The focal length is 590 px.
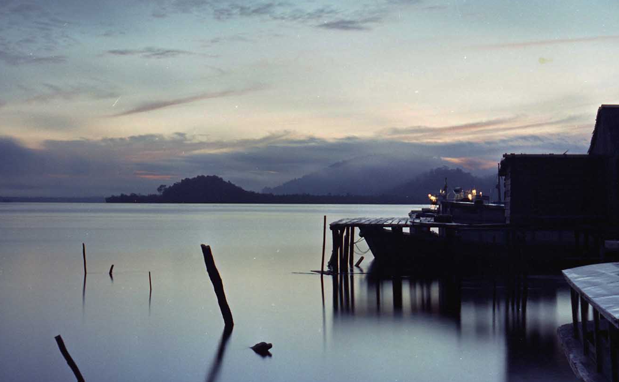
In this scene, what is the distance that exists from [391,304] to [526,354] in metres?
10.1

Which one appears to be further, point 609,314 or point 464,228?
point 464,228

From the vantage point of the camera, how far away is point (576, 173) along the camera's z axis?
1048 inches

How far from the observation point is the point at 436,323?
970 inches

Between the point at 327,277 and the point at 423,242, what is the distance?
22.3 feet

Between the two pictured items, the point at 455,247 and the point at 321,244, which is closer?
the point at 455,247

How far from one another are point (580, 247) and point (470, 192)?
27.4 metres

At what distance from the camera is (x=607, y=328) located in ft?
34.0

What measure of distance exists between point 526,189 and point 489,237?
47.0 ft

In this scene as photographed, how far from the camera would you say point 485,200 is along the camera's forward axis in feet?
197

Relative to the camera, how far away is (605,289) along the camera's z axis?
9.28 m

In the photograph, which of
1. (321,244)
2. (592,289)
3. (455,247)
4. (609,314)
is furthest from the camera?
(321,244)

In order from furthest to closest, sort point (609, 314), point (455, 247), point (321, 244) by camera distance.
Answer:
1. point (321, 244)
2. point (455, 247)
3. point (609, 314)

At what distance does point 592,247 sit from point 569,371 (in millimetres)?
22186

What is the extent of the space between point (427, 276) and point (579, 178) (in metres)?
14.0

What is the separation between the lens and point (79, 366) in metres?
19.3

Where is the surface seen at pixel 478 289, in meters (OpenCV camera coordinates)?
(9.31, 5.42, 32.22)

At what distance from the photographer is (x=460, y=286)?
31484 mm

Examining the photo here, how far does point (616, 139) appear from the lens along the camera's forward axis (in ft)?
83.6

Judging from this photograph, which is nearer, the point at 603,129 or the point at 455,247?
the point at 603,129

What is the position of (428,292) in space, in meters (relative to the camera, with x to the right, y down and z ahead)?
(6.55, 5.58, 32.34)

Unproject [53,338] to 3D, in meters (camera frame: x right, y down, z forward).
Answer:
(-10.15, 5.85, 24.02)

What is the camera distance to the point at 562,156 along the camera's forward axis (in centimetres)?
2655
